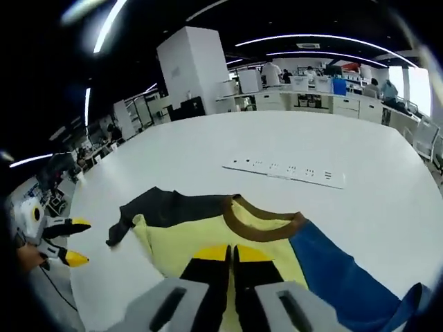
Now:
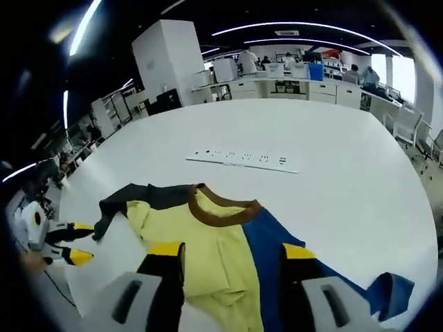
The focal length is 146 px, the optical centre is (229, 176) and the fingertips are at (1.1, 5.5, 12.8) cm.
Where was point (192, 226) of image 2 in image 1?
[228, 240]
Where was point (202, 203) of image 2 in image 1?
[240, 215]
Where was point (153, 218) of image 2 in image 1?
[179, 230]
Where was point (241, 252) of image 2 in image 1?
[289, 269]
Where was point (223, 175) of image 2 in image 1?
[263, 187]
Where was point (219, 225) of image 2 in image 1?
[262, 239]
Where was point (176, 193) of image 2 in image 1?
[207, 203]
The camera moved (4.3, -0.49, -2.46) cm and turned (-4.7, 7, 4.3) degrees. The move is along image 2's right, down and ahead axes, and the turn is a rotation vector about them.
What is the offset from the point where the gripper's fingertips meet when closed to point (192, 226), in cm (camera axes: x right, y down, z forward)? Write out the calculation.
Same point in image 1: (228, 240)
Lens distortion: too large to triangulate
Estimated depth ~ 22.1 cm
Right of the camera ~ -6.0 cm
Down from the camera ~ 8.1 cm
Offset = (right, down, depth) - fingertips = (-6.0, 8.1, 22.1) - (1.1, 5.5, 12.8) = (-7.1, 2.6, 9.3) cm
Between the fingers? no
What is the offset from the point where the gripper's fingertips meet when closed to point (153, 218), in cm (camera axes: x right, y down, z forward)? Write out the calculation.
Same point in image 1: (179, 230)
Lens distortion: too large to triangulate
Estimated depth ~ 23.9 cm
Right of the camera ~ -14.2 cm
Down from the camera ~ 7.9 cm
Offset = (right, down, depth) - fingertips = (-14.2, 7.9, 23.9) - (1.1, 5.5, 12.8) = (-15.3, 2.4, 11.1) cm
Between the fingers? no
